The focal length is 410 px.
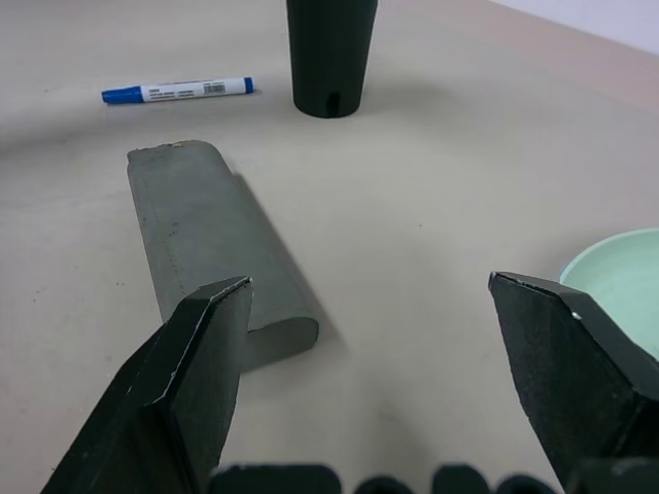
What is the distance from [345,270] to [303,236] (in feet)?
0.11

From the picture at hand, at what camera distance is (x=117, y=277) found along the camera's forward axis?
209mm

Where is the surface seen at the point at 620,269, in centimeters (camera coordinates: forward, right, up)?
(19.5, 14.4, -1.0)

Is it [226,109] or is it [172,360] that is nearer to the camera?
[172,360]

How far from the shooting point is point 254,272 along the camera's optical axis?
0.17m

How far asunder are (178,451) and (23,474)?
0.12 metres

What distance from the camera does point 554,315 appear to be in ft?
0.25

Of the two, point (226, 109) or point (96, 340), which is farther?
point (226, 109)

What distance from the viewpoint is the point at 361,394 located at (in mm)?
166

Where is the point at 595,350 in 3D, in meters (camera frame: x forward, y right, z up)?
(0.065, 0.044, -0.017)

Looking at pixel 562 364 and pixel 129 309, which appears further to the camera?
pixel 129 309

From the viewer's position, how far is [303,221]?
24.2 centimetres

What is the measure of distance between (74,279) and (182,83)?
0.22 meters

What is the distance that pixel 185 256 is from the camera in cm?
17.8

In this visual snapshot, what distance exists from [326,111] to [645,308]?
0.818 feet

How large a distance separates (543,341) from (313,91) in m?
0.29

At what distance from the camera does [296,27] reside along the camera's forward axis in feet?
0.97

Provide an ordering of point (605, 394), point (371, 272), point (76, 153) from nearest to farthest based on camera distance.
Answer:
point (605, 394) → point (371, 272) → point (76, 153)

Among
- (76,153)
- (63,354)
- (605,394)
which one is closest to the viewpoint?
(605,394)

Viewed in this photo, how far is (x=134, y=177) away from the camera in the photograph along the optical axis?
0.22 metres

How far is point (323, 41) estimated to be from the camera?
0.961 ft

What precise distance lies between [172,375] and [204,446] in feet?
0.06

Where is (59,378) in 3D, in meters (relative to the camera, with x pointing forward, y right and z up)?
(0.167, -0.110, -0.054)
